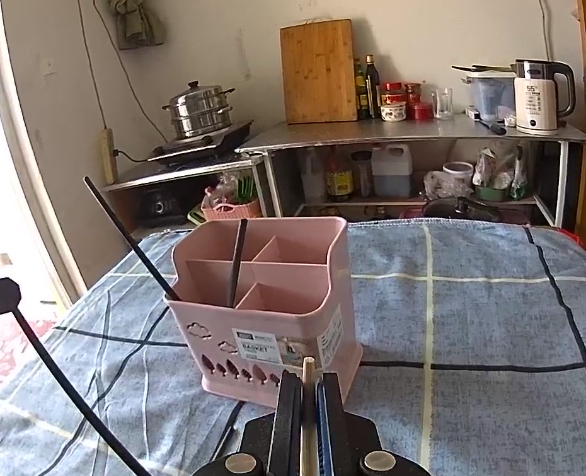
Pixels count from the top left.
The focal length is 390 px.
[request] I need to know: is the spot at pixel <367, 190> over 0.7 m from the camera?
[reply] yep
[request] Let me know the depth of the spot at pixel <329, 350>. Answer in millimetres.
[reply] 291 mm
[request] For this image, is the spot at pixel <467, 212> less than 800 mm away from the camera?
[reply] nope
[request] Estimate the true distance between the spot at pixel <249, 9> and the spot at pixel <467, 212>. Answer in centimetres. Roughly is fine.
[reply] 125 cm
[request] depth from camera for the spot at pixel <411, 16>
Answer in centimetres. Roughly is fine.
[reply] 135 cm
